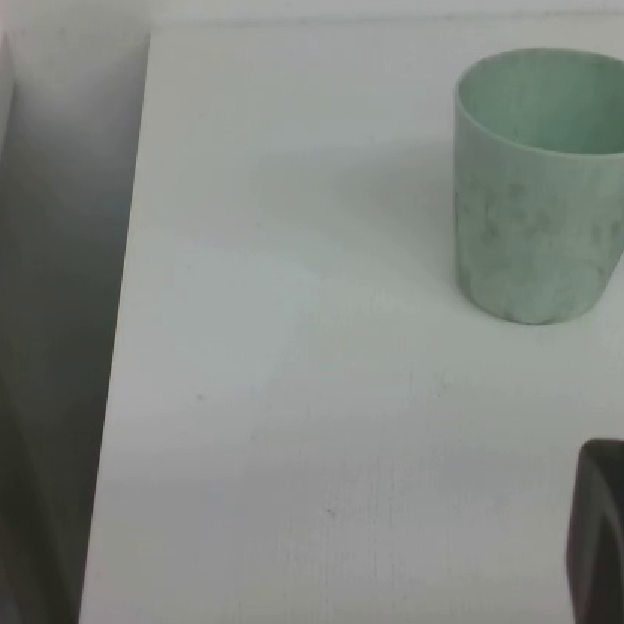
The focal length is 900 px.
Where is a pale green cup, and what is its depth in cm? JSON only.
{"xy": [560, 180], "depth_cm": 30.9}
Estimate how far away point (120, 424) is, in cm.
33.2
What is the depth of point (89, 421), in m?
0.869
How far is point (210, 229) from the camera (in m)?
0.429
